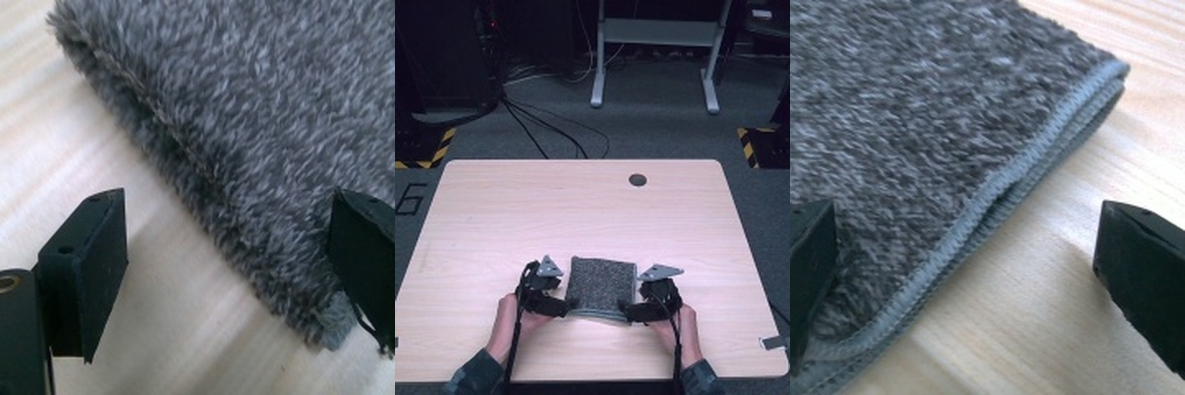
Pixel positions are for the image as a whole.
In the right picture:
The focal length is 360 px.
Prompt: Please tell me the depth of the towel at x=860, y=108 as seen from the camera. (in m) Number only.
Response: 0.107

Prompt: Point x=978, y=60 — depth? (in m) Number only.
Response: 0.103

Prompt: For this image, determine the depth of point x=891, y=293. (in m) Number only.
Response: 0.085

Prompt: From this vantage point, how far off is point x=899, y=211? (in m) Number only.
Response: 0.095

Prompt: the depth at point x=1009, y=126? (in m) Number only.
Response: 0.102

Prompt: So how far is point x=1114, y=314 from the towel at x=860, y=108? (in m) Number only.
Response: 0.097

